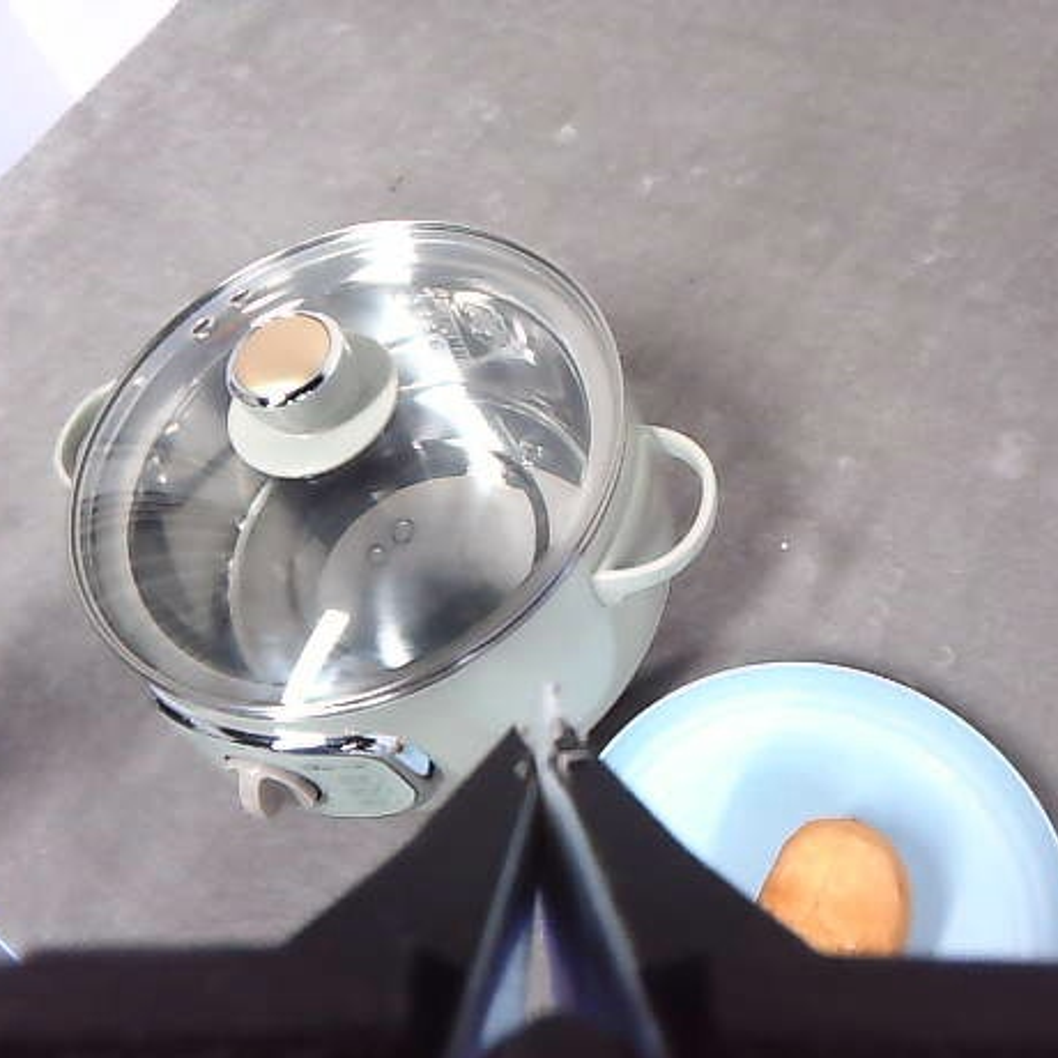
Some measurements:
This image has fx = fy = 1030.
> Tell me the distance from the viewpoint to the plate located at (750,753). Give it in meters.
0.457
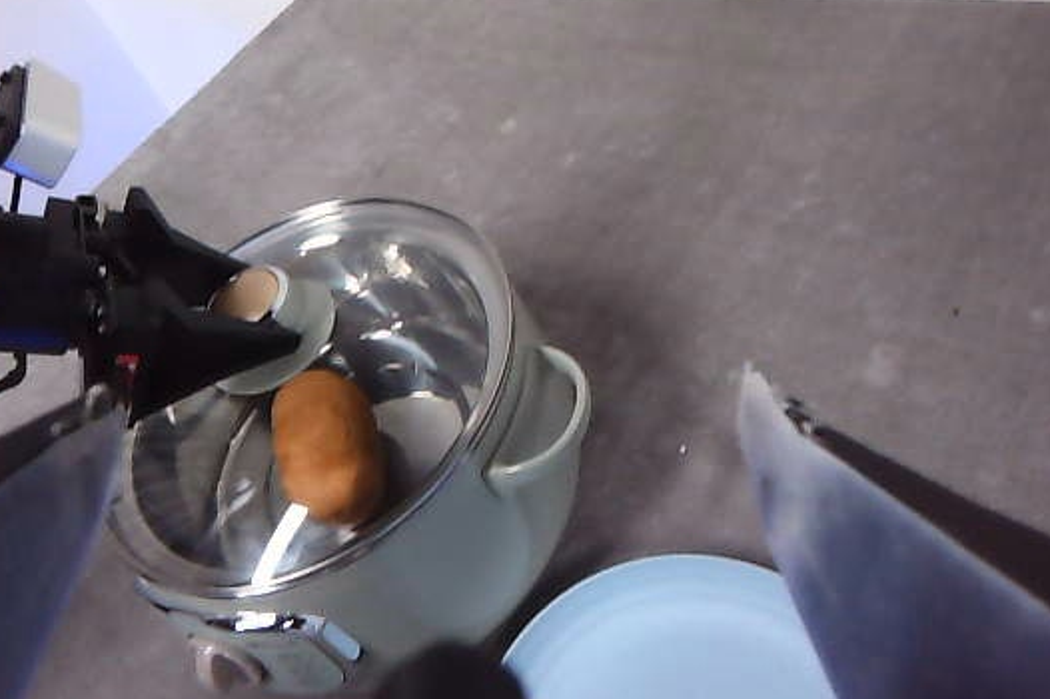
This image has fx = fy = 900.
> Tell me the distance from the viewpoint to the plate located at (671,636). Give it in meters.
0.436
